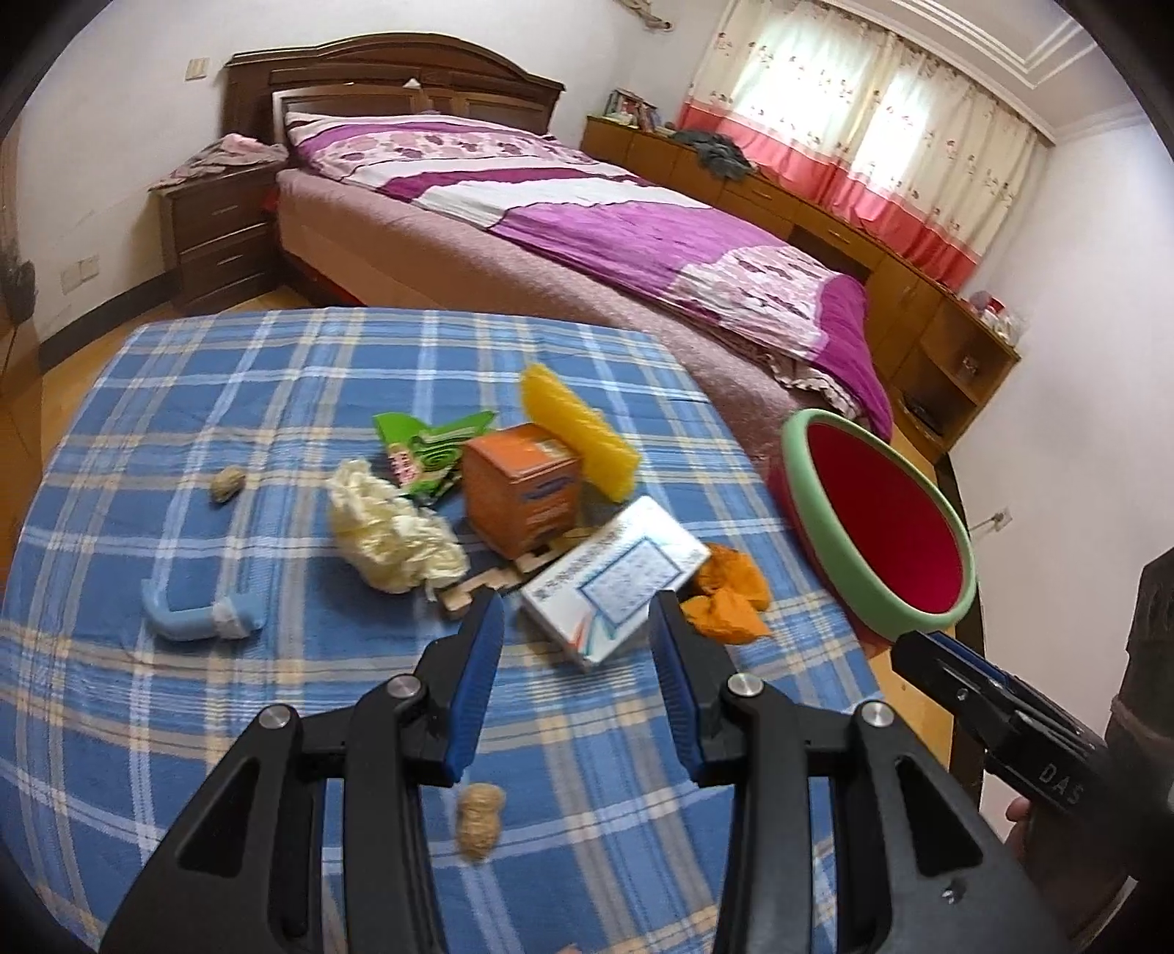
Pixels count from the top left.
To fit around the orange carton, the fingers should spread 6.1 centimetres.
